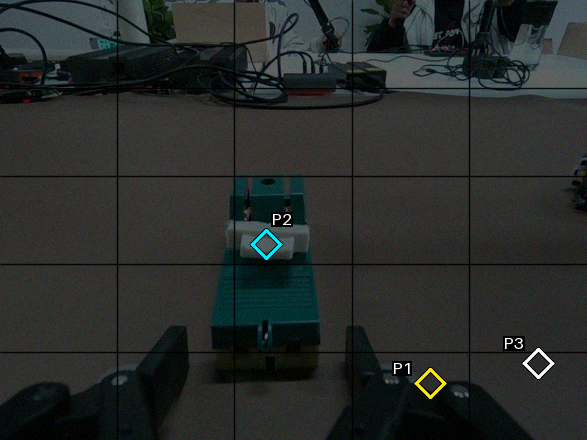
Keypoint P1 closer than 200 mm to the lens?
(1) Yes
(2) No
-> (1) Yes
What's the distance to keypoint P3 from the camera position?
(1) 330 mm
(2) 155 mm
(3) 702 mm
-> (2) 155 mm
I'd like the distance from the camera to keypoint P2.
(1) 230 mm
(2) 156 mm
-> (2) 156 mm
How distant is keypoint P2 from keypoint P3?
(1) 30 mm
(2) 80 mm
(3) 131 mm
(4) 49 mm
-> (3) 131 mm
